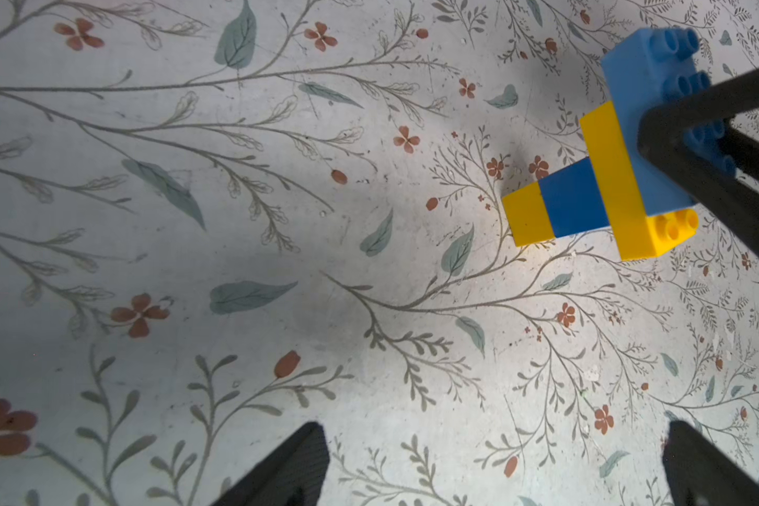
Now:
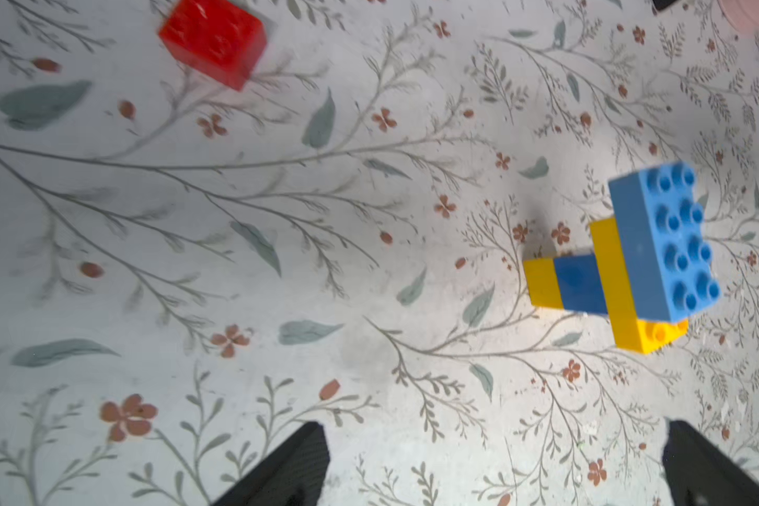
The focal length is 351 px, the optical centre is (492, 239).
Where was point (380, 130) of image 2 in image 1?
[317, 49]
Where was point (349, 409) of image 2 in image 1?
[315, 384]
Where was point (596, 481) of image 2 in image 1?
[603, 429]
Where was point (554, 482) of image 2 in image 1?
[562, 437]
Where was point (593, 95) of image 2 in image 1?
[556, 20]
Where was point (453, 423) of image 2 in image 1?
[445, 386]
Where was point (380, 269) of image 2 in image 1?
[336, 215]
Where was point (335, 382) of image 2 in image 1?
[294, 354]
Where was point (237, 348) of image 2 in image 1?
[151, 323]
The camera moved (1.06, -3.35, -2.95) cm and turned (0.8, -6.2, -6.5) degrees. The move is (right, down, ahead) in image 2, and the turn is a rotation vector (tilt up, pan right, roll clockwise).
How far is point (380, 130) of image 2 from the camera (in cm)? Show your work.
Same point in image 1: (317, 49)
Lens distortion: small, but non-square pixels can throw off triangulation
Depth ≈ 21.8 cm
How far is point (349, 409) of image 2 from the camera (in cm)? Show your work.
Same point in image 1: (315, 384)
Lens distortion: small, but non-square pixels can throw off triangulation
Depth ≈ 19.6 cm
